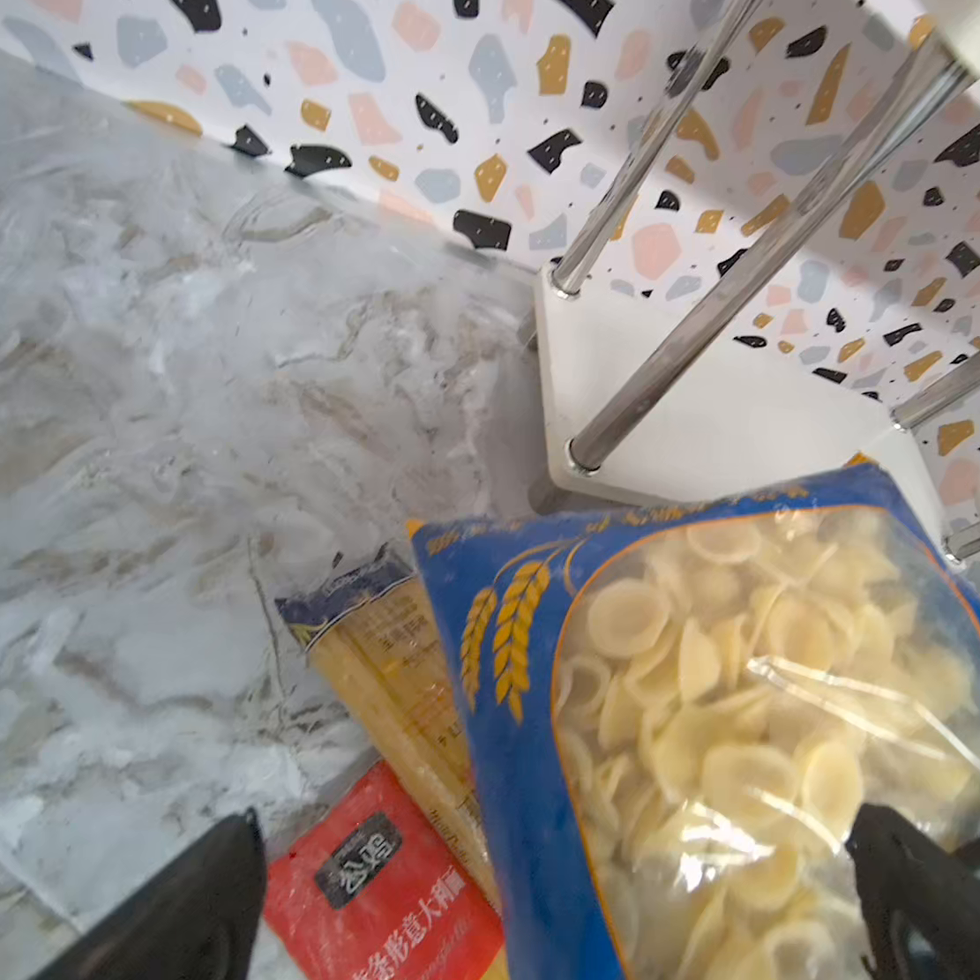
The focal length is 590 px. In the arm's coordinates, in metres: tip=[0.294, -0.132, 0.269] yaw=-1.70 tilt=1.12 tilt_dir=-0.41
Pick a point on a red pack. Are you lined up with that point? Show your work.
Red pack: at (380, 916)
Where the gripper would land if it went straight down: (298, 908)
Gap right in the picture ≈ 0.035 m
Gap up in the picture ≈ -0.003 m
Picture right, in the arm's axes = (cos(yaw), sin(yaw)) = (cos(-1.70), sin(-1.70)) = (-0.129, -0.992)
Picture up, in the arm's axes = (-sin(yaw), cos(yaw)) = (0.992, -0.129)
Move = gap right · picture right + gap up · picture up = 0.035 · (-0.129, -0.992) + (-0.003) · (0.992, -0.129) = (-0.007, -0.034) m
Goal = tip + move = (0.294, -0.132) + (-0.007, -0.034) = (0.287, -0.166) m
Length of the move = √((-0.007)² + (-0.034)²) = 0.035 m
Lined up (within 0.02 m)? 0.035 ≥ 0.02, so no
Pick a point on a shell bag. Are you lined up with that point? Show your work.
Shell bag: at (721, 669)
Where the gripper would land if it went straight down: (298, 908)
Gap right in the picture ≈ 0.057 m
Gap up in the picture ≈ 0.043 m
Picture right, in the arm's axes = (cos(yaw), sin(yaw)) = (cos(-1.70), sin(-1.70)) = (-0.129, -0.992)
Picture up, in the arm's axes = (-sin(yaw), cos(yaw)) = (0.992, -0.129)
Move = gap right · picture right + gap up · picture up = 0.057 · (-0.129, -0.992) + 0.043 · (0.992, -0.129) = (0.035, -0.062) m
Goal = tip + move = (0.294, -0.132) + (0.035, -0.062) = (0.329, -0.194) m
Length of the move = √(0.035² + (-0.062)²) = 0.071 m
Lined up (within 0.02 m)? 0.071 ≥ 0.02, so no
